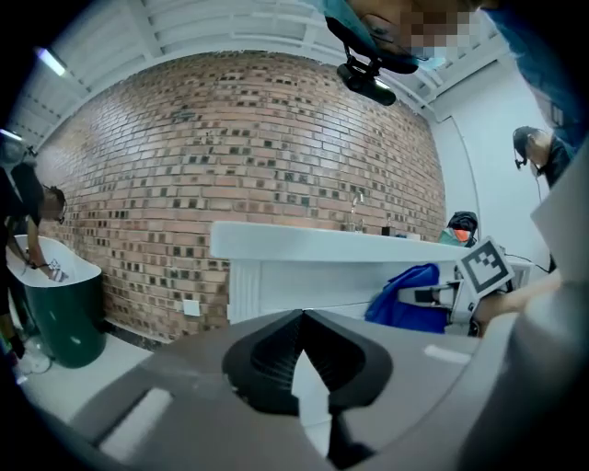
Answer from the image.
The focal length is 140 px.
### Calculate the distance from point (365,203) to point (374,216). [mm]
~101mm.

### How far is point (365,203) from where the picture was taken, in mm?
~808mm.

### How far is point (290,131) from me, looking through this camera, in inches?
~27.1in.

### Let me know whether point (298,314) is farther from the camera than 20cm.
No.

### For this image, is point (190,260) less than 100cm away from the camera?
Yes.

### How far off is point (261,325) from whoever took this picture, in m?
~0.077m.

